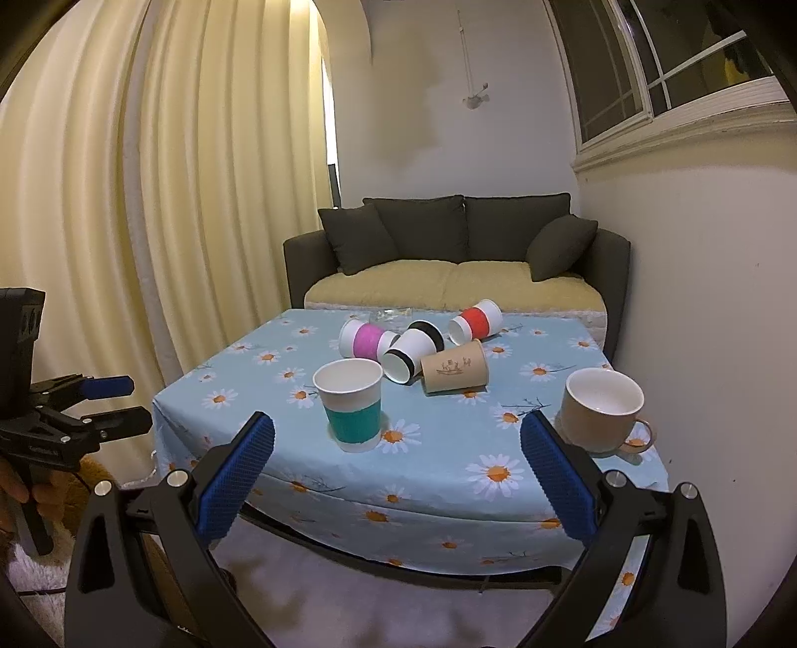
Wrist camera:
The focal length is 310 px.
> Which direction, right or left in the image, do you nudge the teal-banded paper cup to move it farther from the beige ceramic mug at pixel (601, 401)?
Left.
> For a viewer looking at a mirror reflection of this photo, which item sits on the right-hand side, the teal-banded paper cup or the beige ceramic mug?
The teal-banded paper cup.
